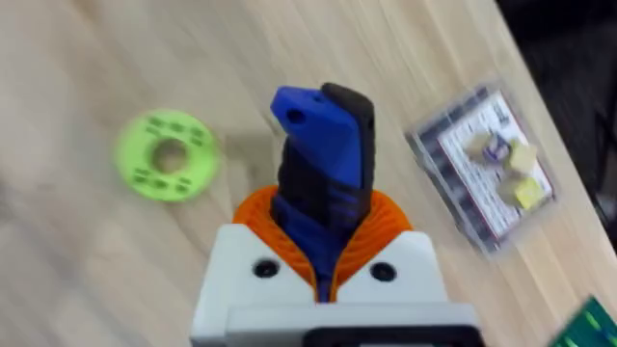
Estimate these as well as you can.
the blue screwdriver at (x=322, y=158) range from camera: 153 mm
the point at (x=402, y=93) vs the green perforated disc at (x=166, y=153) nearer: The green perforated disc at (x=166, y=153)
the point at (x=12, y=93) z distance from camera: 319 mm
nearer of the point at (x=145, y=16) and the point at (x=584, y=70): The point at (x=145, y=16)
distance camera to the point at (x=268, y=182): 382 mm
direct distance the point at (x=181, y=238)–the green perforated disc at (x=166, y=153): 89 mm
